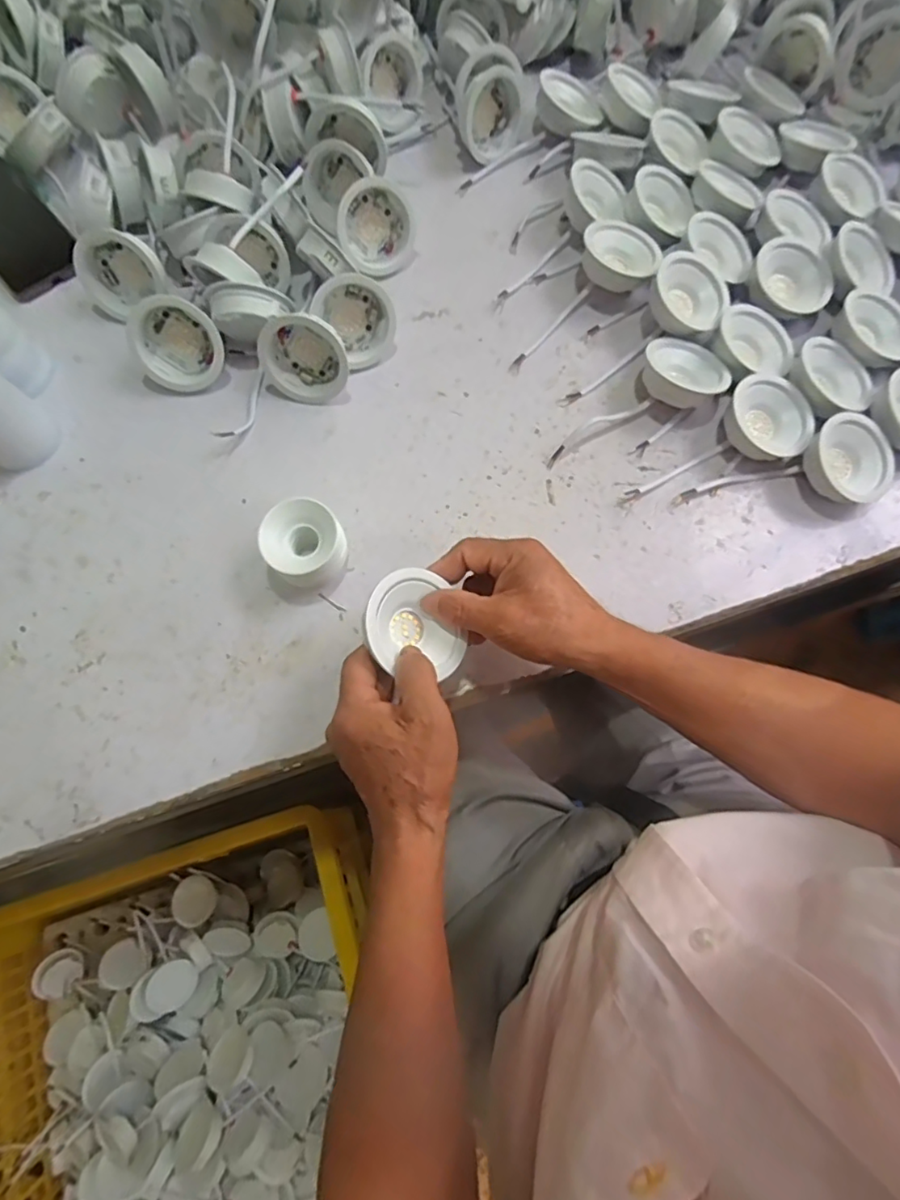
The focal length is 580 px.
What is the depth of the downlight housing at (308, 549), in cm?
43.2
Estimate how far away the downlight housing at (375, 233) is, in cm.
52.2
